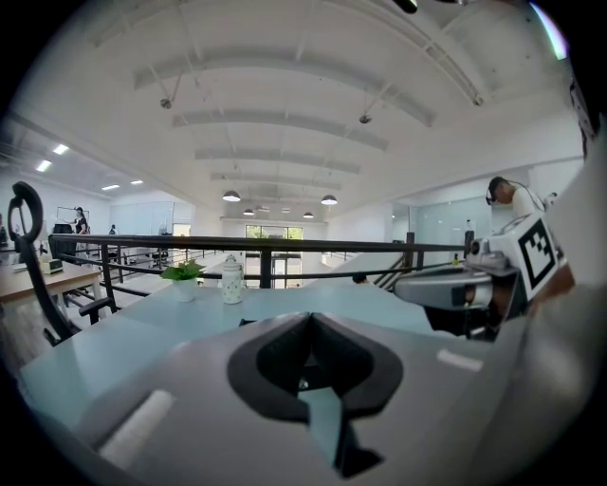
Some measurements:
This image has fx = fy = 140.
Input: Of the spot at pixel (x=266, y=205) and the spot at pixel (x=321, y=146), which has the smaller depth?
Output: The spot at pixel (x=321, y=146) is closer to the camera.
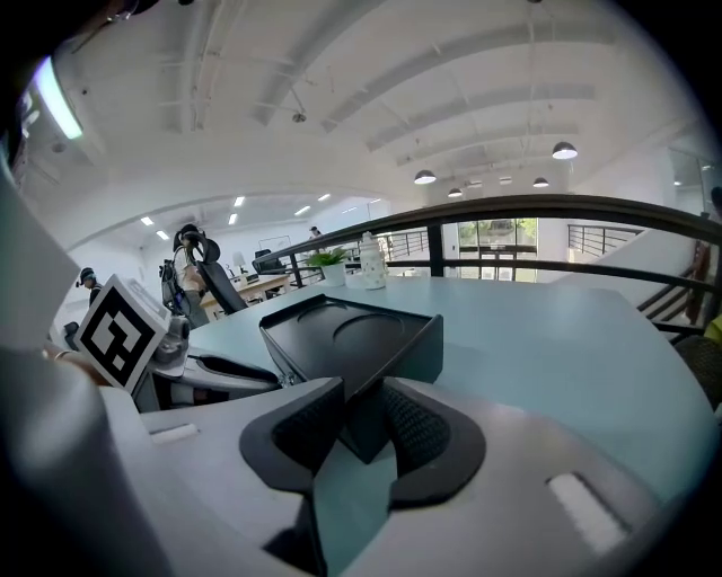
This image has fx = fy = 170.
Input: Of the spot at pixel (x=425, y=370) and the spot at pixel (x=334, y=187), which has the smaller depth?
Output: The spot at pixel (x=425, y=370) is closer to the camera.
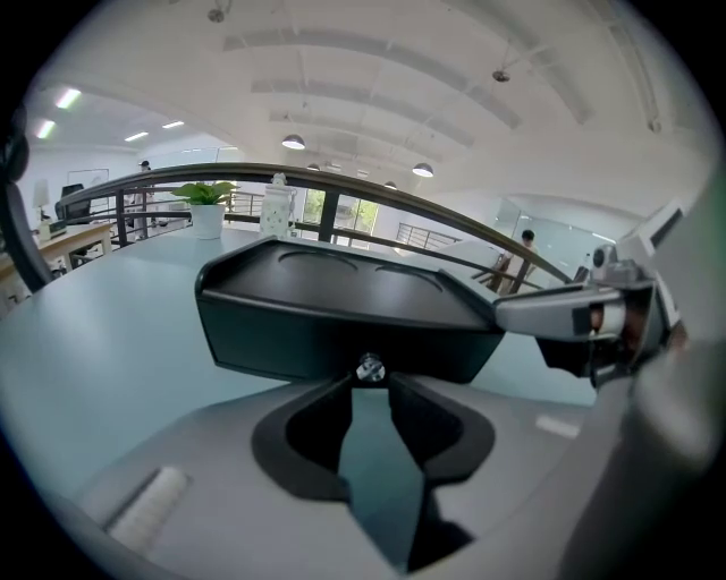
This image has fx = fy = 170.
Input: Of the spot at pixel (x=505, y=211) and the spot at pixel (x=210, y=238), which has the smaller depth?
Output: The spot at pixel (x=210, y=238) is closer to the camera.
